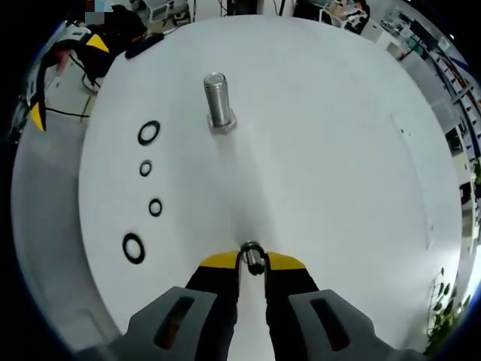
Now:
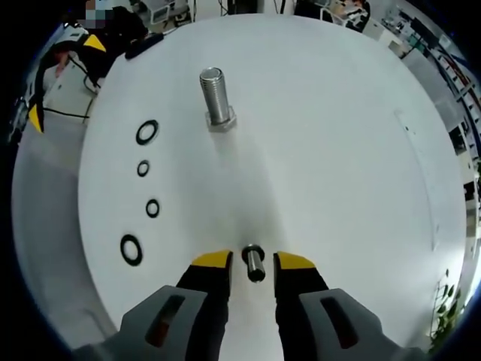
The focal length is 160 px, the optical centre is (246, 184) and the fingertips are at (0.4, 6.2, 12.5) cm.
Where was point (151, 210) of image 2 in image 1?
[154, 209]
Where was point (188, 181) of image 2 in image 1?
[190, 182]
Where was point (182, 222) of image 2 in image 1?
[184, 221]
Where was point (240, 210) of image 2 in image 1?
[237, 210]
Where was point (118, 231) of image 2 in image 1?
[120, 230]
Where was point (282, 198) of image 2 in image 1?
[277, 199]
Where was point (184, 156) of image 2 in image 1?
[186, 157]
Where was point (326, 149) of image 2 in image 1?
[320, 152]
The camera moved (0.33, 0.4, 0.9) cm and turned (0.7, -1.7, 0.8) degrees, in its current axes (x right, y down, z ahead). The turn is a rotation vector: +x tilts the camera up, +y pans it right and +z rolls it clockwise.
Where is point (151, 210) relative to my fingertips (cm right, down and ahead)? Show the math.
Match in image 1: (154, 209)
Lens distortion: too large to triangulate
Depth ≈ 13.9 cm
Right of the camera ≈ -9.5 cm
Down from the camera ≈ 2.7 cm
From the fingertips = (right, down, depth) - fingertips = (-9.5, 2.7, 13.9) - (0.4, 6.2, 12.5) = (-9.9, -3.5, 1.4) cm
Between the fingers? no
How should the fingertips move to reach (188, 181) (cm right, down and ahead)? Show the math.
Match in image 1: (190, 182)
Lens distortion: small
Corrected for the turn = (190, 182) rotated by (-0.7, 1.7, -0.8) degrees = (195, 185)
Disparity in x = 195 - 188 = 7 px, too small to triangulate
Depth ≈ 14.6 cm
Right of the camera ≈ -5.6 cm
Down from the camera ≈ -0.2 cm
From the fingertips = (right, down, depth) - fingertips = (-5.6, -0.2, 14.6) - (0.4, 6.2, 12.5) = (-6.0, -6.4, 2.1) cm
Between the fingers? no
